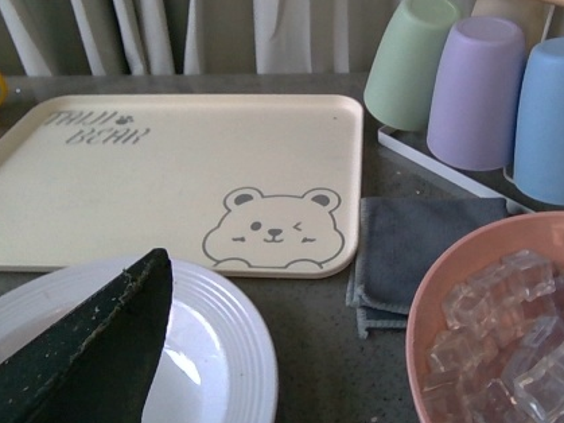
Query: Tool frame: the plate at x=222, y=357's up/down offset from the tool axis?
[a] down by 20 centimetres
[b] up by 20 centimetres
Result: [a] down by 20 centimetres
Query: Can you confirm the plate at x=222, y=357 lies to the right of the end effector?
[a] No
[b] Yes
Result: [a] No
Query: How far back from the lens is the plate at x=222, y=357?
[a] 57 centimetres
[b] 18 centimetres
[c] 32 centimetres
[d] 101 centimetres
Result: [c] 32 centimetres
